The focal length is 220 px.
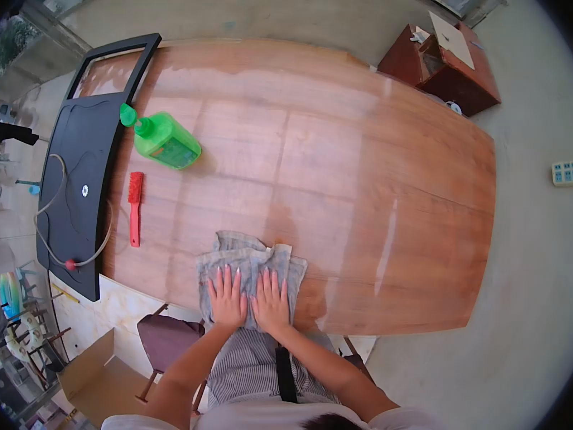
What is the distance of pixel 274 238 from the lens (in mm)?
545

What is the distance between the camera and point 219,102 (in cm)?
52.8

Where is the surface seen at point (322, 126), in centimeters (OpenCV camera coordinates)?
(9.7, -23.2, 54.4)

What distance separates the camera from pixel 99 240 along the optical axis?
0.486 meters

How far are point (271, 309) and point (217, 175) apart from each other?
0.366 m

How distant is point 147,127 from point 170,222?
28.9cm

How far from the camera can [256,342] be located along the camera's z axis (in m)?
0.525

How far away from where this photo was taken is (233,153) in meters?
0.539

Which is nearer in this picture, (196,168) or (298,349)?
(298,349)

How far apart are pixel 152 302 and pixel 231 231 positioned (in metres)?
1.380

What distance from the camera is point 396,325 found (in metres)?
0.581

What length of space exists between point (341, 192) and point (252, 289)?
0.332 m

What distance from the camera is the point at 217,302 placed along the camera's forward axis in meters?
0.513

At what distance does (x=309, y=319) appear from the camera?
55.3 centimetres

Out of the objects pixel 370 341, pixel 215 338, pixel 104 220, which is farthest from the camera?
pixel 370 341

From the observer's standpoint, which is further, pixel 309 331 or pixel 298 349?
pixel 309 331

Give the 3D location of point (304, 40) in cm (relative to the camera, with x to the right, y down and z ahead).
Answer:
(15.0, -126.8, 122.8)

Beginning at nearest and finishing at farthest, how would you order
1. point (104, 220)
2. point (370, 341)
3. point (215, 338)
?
point (215, 338) < point (104, 220) < point (370, 341)

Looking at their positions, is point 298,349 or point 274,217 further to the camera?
point 274,217

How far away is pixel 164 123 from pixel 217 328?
450mm

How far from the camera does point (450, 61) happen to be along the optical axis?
1.657ft

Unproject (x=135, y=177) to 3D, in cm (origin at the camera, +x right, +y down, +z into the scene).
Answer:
(-41.3, -10.2, 49.6)

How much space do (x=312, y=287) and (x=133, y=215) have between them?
532 millimetres
